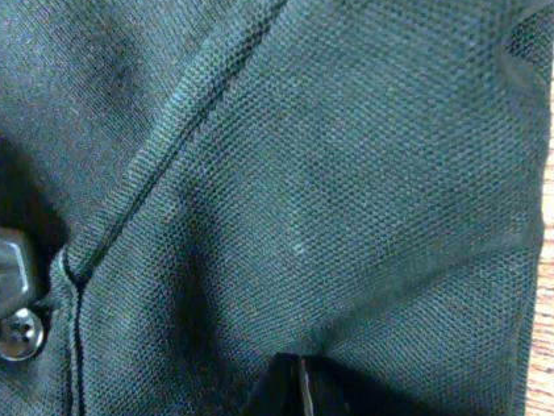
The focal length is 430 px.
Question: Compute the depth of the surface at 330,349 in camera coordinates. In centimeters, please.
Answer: 8.7 cm

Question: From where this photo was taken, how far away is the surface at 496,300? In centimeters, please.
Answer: 7.4 cm

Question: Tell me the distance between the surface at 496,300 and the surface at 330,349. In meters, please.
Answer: 0.033 m

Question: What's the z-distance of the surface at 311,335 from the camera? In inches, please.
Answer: 3.4 in

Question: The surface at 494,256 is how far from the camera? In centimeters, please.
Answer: 7.5 cm

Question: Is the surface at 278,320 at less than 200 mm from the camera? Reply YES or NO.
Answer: YES

